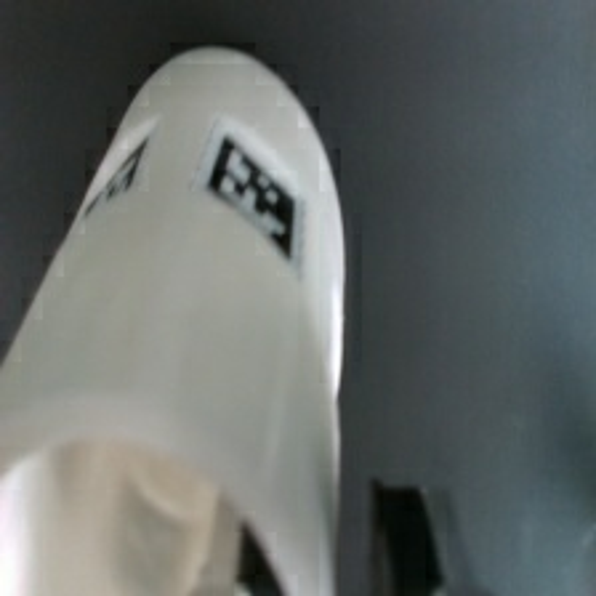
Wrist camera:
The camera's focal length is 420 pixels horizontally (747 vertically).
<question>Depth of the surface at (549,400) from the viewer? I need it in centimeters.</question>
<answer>17.5cm</answer>
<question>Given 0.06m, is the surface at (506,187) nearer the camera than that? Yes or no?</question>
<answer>No</answer>
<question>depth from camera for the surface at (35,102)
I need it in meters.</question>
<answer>0.146m</answer>
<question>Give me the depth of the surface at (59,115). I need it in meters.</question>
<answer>0.147m</answer>
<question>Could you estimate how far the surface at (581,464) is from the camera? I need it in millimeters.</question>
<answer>182mm</answer>
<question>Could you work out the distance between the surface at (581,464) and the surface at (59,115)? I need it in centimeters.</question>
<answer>22.2cm</answer>
